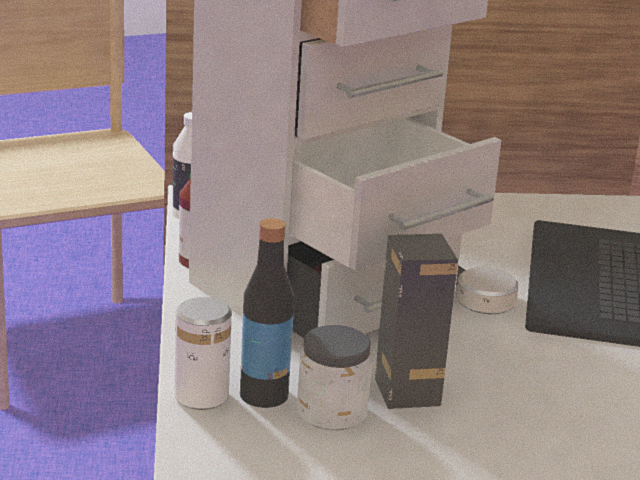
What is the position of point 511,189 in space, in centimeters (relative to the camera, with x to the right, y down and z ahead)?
(34.4, -9.1, 241.5)

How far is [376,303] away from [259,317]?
0.667 ft

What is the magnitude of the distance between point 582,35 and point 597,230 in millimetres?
382

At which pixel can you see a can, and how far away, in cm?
(202,352), 156.7 cm

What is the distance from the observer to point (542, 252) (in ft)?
6.66

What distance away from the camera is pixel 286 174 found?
1669 mm

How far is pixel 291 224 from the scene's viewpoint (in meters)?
1.71

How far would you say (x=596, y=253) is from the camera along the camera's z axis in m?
2.04

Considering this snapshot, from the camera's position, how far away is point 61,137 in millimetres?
3129

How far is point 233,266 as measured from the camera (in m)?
1.80

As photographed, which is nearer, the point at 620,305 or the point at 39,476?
the point at 620,305

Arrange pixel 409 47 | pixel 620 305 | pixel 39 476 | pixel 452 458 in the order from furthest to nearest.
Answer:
1. pixel 39 476
2. pixel 620 305
3. pixel 409 47
4. pixel 452 458

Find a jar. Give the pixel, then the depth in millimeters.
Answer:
[334,377], 1545 millimeters

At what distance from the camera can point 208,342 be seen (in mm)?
1562

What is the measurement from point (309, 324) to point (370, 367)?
18.4 centimetres

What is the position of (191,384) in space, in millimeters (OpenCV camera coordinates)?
(-152, 171, 1588)

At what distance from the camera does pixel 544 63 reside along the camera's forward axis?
7.597ft

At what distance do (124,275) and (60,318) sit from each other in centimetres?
27.6

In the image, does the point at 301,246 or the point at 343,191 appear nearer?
the point at 343,191
